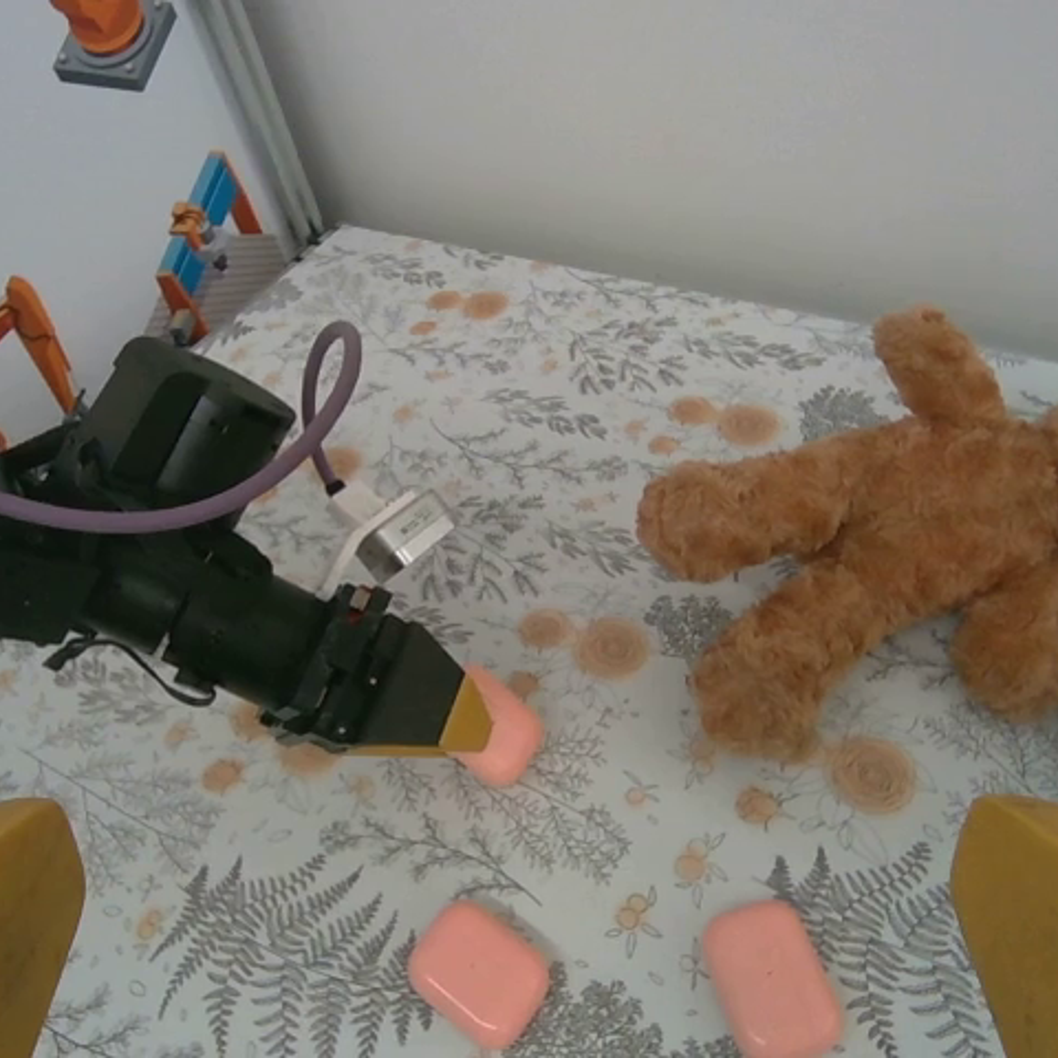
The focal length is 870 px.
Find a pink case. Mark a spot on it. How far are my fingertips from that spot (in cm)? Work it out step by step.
Where the fingertips would meet: at (516, 843), depth ≈ 9.4 cm
Pink case: at (781, 1003), depth ≈ 34.2 cm
Forward = object depth − fingertip depth = 34.2 − 9.4 = 24.8 cm
Right of the fingertips ≈ 10.6 cm
Down from the fingertips ≈ 15.5 cm
Distance = √(forward² + right² + down²) = √(24.8² + 10.6² + 15.5²) = 31.1 cm
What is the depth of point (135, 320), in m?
0.810
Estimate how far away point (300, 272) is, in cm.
83.4
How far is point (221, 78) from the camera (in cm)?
79.9
